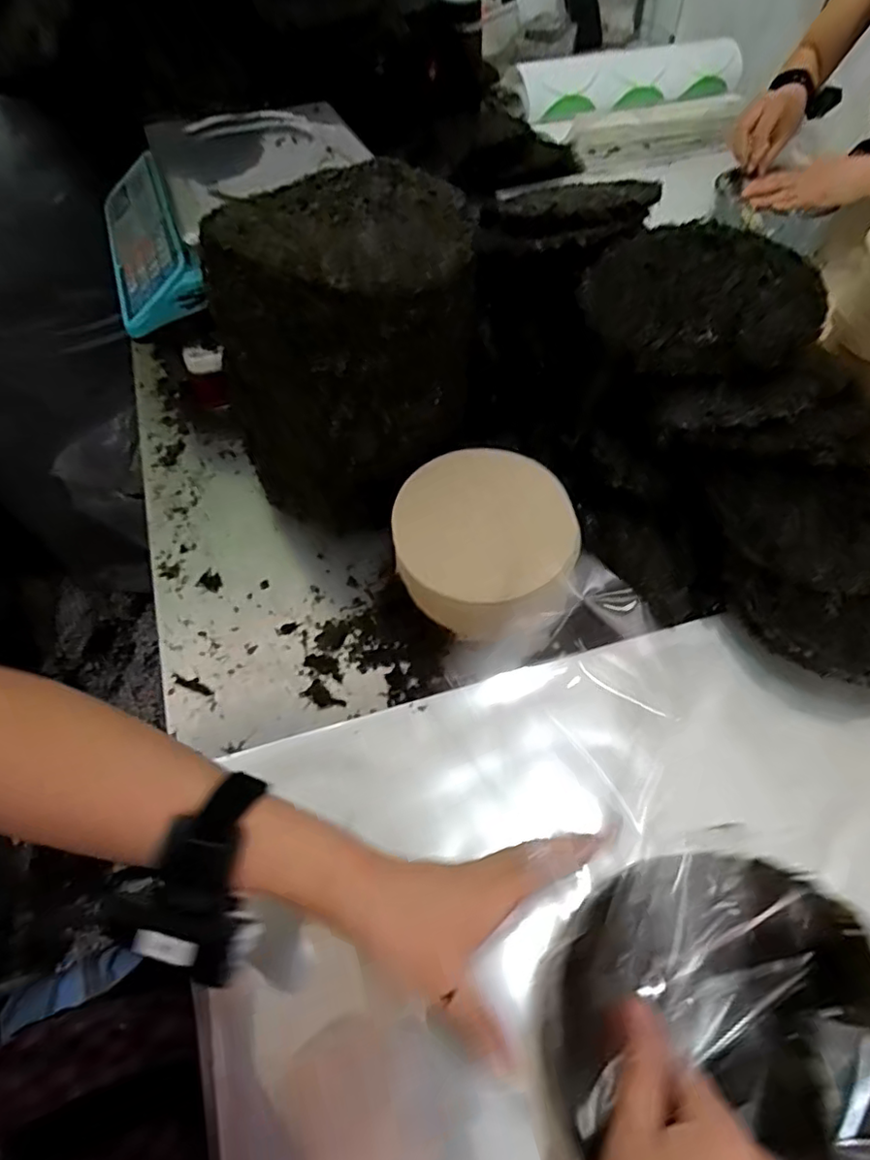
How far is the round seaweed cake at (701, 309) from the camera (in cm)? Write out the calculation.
Edge pixels: (577, 302), (826, 291)
Physical size ~ 22.1 cm
Apparent size = sqrt((826 - 577)**2 + (302 - 291)**2) = 249 px
Focal length ~ 600 px
Distance from the camera = focal length * physical size / apparent size = 600 * 22.1 / 249 = 53.3 cm
